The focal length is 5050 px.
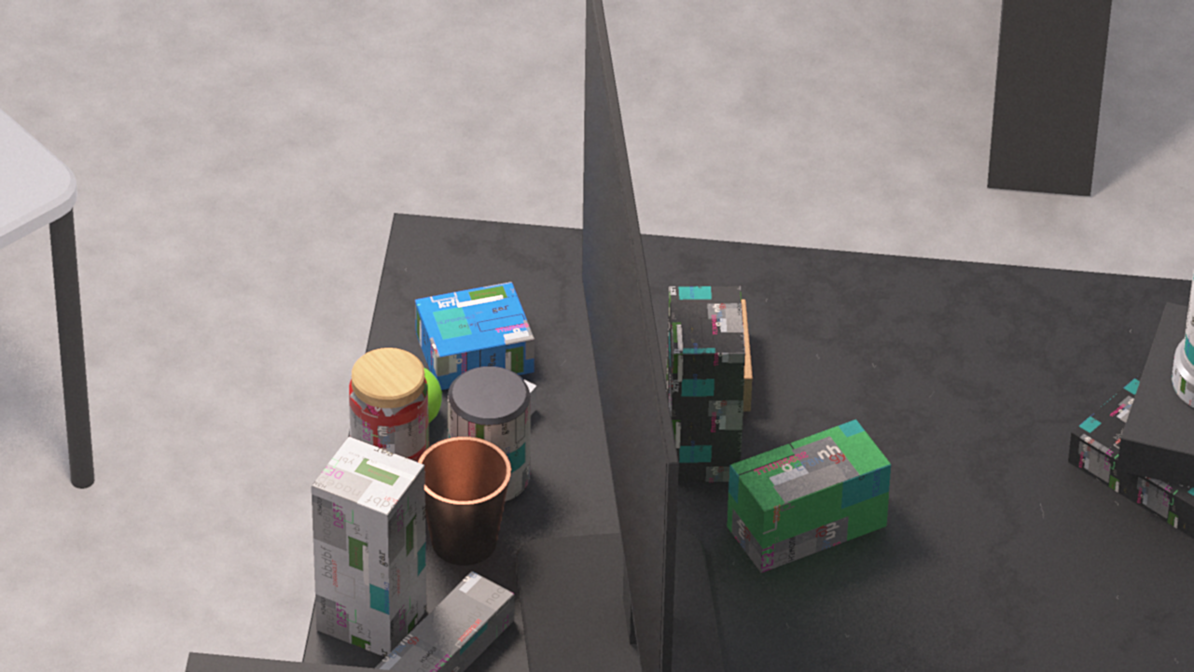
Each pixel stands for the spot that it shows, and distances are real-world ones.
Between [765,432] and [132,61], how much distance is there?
75.36 inches

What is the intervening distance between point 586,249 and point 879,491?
34.1 centimetres

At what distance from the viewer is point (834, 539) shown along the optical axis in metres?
4.542

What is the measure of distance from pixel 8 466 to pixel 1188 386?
1781 millimetres

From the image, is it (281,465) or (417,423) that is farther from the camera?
(281,465)

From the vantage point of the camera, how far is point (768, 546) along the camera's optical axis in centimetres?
450.2

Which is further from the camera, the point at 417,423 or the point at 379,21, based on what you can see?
the point at 379,21

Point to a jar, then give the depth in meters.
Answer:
(390, 402), 4.478 meters

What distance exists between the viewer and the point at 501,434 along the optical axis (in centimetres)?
451.5

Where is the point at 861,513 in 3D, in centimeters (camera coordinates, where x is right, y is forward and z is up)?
(23.8, 453.7, -16.0)

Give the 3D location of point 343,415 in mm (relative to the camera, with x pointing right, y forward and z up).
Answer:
(-297, 5913, -93)

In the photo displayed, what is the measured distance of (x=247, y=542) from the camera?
5763mm

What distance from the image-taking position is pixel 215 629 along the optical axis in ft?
18.590

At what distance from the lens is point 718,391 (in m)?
4.523

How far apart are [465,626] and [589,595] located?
0.419 feet

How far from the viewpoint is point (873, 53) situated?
6.391 m

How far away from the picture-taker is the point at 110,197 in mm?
6179

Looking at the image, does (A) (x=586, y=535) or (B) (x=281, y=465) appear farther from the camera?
(B) (x=281, y=465)
